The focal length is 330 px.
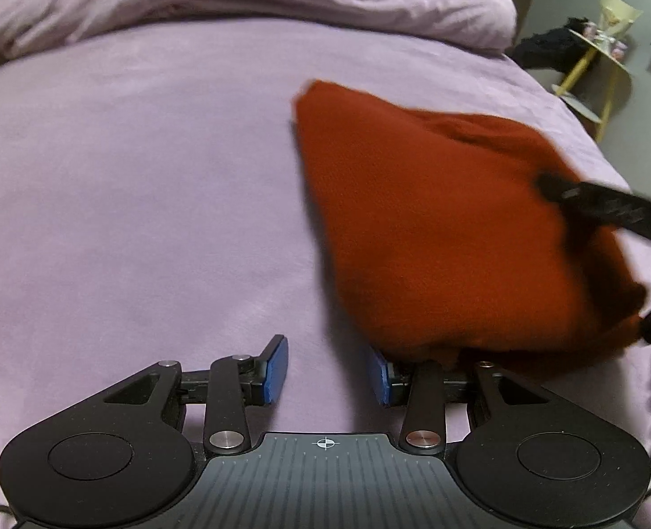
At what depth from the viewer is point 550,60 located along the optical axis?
4.911 ft

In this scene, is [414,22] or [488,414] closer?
[488,414]

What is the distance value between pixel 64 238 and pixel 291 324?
17.8 cm

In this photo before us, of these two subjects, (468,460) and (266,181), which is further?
(266,181)

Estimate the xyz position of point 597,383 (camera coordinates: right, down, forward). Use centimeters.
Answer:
(18.9, 8.3, 16.3)

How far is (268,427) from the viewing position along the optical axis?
137mm

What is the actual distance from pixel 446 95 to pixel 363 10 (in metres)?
0.328

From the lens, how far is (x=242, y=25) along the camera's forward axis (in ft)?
1.635

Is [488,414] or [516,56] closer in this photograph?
[488,414]

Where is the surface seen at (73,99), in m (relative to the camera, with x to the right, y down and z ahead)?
(-0.327, -0.214, 0.300)

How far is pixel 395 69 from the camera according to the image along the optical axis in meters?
0.426

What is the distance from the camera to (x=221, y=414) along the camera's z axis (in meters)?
0.071

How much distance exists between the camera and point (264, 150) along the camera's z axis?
263mm

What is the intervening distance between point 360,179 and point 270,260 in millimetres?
72

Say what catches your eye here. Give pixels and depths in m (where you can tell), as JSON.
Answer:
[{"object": "lilac bed sheet", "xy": [144, 190], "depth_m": 0.223}, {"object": "small yellow-legged side table", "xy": [599, 57]}, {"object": "dark red knitted garment", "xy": [448, 226]}]

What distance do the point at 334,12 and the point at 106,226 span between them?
61.7cm

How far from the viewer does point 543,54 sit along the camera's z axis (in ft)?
4.915

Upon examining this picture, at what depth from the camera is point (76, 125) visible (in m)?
0.267
